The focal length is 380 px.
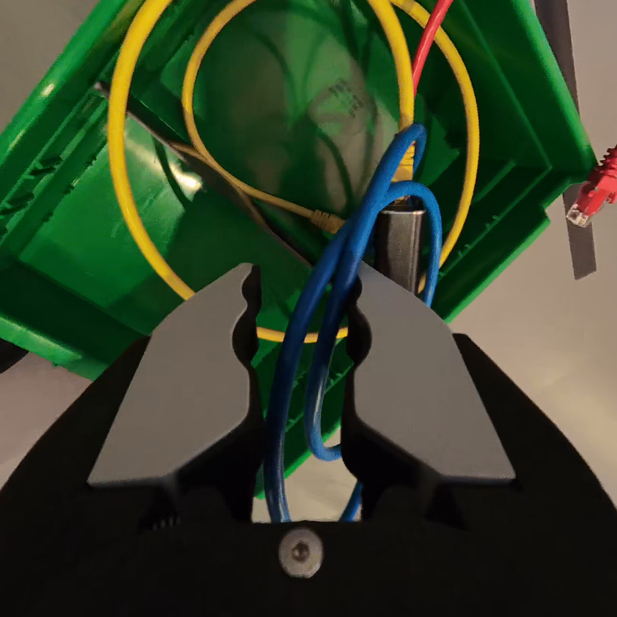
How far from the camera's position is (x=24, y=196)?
0.572 ft

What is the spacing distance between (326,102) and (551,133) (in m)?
0.132

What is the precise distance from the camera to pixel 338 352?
0.268 metres

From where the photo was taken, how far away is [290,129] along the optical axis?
24.3 cm

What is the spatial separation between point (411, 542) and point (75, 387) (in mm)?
311

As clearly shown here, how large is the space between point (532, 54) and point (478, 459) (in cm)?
18.7

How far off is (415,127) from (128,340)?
9.09 inches

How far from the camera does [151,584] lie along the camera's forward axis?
0.161 ft

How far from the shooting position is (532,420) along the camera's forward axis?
0.243 feet

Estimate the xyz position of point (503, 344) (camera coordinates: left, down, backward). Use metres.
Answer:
(-0.200, 0.035, -0.394)

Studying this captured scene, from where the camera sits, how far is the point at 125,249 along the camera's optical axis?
25.1 centimetres

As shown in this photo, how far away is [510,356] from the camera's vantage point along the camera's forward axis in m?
0.406

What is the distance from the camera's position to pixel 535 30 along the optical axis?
15.7 centimetres

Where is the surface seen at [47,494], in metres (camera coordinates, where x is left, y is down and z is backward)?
(0.042, 0.030, -0.062)

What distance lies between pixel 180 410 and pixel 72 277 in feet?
0.737

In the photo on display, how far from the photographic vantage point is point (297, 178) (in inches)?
10.18

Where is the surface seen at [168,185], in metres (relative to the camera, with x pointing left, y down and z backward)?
(0.091, -0.081, -0.241)

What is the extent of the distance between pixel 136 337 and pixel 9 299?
0.080 metres
